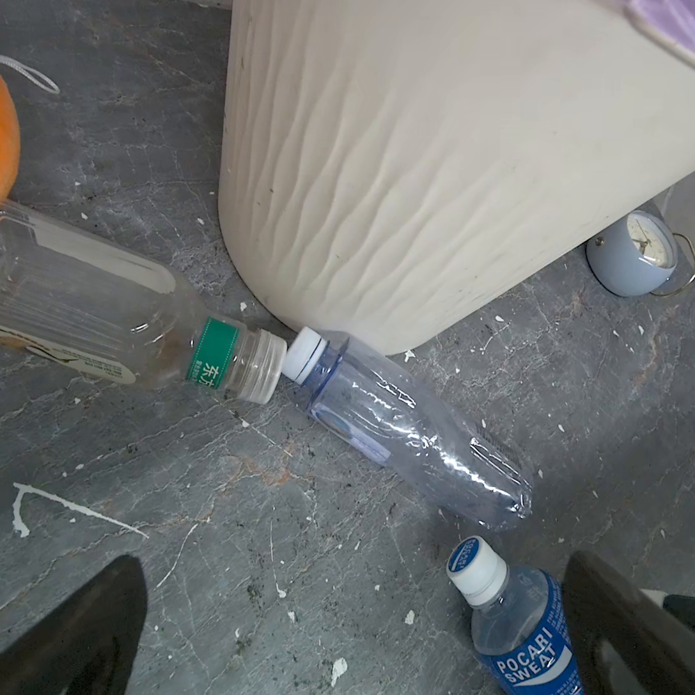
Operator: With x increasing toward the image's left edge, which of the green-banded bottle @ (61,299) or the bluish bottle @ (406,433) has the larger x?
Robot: the green-banded bottle
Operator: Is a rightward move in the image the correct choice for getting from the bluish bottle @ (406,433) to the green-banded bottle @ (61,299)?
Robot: no
